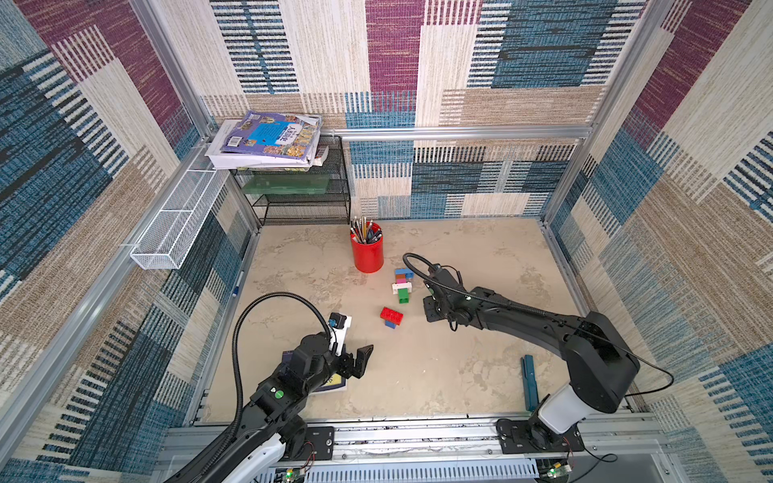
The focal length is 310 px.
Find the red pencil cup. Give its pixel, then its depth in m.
(368, 258), 1.031 m
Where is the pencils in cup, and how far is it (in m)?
(363, 231), 1.025 m
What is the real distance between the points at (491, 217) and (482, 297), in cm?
72.1
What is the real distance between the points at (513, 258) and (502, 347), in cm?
35.3
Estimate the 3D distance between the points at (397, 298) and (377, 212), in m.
0.40
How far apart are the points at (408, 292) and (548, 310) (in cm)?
45.3
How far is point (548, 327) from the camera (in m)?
0.51
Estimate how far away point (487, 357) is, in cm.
88.6
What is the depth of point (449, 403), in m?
0.81
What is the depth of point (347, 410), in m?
0.80
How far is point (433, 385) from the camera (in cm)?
83.8
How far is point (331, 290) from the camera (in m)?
1.03
